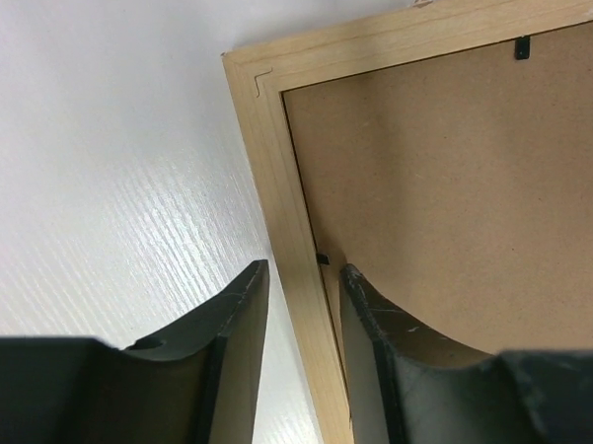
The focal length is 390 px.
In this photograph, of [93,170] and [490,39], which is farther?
[93,170]

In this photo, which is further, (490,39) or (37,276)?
(37,276)

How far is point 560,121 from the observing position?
0.13 meters

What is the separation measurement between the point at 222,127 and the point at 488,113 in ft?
0.31

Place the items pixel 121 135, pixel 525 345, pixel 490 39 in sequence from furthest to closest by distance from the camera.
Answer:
1. pixel 525 345
2. pixel 121 135
3. pixel 490 39

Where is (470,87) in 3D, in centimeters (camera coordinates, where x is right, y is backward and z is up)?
(5.8, -12.8, 4.5)

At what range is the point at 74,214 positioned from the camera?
0.15 meters

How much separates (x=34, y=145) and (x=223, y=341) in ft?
0.40

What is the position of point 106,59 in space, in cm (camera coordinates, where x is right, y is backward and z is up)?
(-6.6, -13.4, 5.6)

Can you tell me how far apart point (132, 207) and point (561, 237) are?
167 mm

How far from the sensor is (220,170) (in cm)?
14.5

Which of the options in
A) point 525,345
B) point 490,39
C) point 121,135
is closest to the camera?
point 490,39

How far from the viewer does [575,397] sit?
0.03 m

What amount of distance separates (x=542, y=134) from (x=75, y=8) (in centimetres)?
16.5

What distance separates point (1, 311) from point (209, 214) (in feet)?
0.37

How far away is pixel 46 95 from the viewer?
0.14m

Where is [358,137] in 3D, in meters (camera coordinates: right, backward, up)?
(0.022, -0.137, 0.030)

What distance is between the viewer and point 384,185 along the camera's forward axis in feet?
0.47

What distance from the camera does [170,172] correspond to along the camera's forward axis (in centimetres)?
14.7

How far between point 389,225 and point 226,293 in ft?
0.23

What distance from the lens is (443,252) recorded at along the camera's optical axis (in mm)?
150

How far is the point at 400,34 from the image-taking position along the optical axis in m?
0.12
